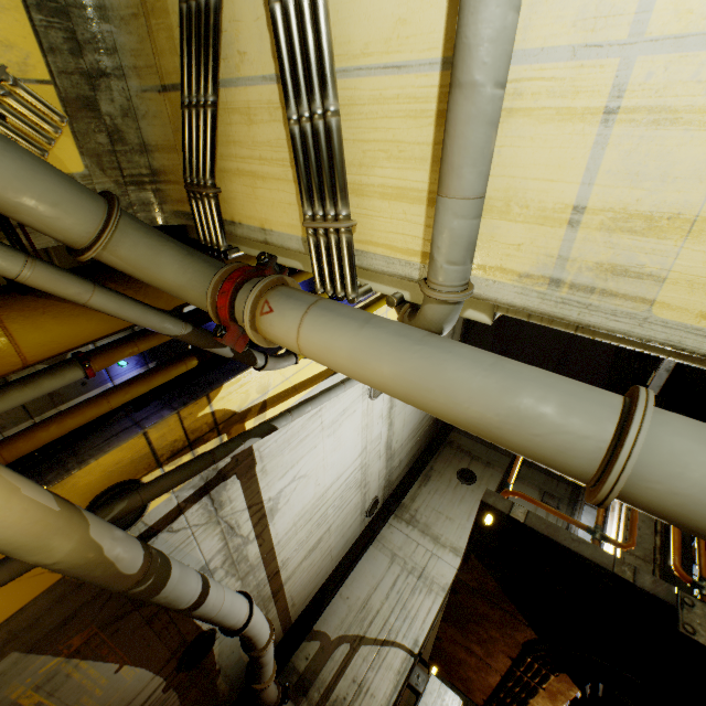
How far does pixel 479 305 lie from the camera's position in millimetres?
2369

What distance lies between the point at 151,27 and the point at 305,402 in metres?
5.20

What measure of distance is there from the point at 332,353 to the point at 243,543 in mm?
6496

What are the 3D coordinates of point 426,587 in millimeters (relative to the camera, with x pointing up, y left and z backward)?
(-7782, -2435, -11719)

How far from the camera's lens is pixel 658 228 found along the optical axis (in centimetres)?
159

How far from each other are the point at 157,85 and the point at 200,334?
97.3 inches

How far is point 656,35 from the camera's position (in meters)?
1.35

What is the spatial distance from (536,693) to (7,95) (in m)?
9.64

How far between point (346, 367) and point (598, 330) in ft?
4.90

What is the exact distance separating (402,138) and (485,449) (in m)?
16.7

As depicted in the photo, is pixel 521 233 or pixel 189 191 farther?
pixel 189 191

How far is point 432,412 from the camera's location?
2162 millimetres

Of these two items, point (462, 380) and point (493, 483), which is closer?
point (462, 380)

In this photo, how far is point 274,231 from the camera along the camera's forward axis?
311cm

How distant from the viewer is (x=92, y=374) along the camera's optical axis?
12.7 ft

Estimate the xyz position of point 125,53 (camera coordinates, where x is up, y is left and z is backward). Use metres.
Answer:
(2.62, 1.99, -3.09)

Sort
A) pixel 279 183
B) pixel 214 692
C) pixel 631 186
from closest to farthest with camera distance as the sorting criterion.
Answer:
pixel 631 186
pixel 279 183
pixel 214 692

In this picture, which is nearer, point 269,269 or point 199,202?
point 269,269

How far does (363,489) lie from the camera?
11758 millimetres

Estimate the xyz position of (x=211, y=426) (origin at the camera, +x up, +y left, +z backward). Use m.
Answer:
(-1.14, 2.21, -5.50)

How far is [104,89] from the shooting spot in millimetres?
3152

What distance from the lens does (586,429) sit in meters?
1.68

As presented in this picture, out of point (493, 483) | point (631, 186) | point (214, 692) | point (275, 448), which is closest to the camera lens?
point (631, 186)
